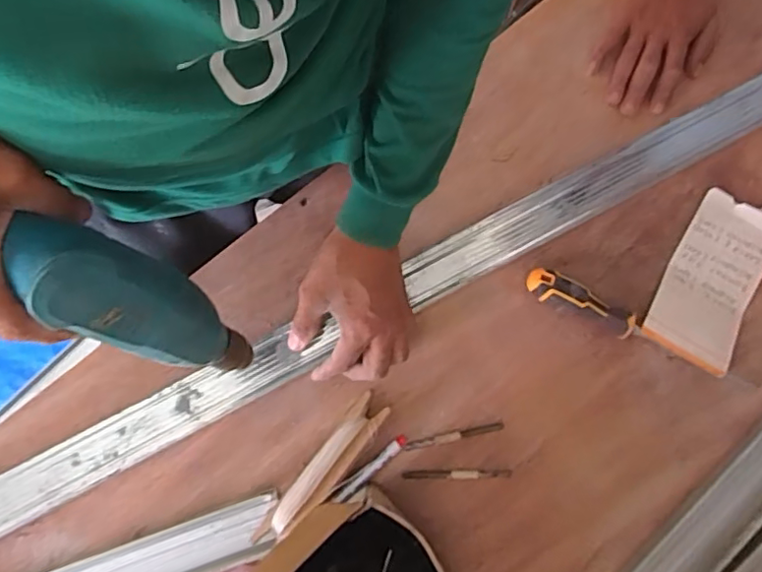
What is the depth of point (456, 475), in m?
0.523
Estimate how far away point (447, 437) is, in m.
0.534
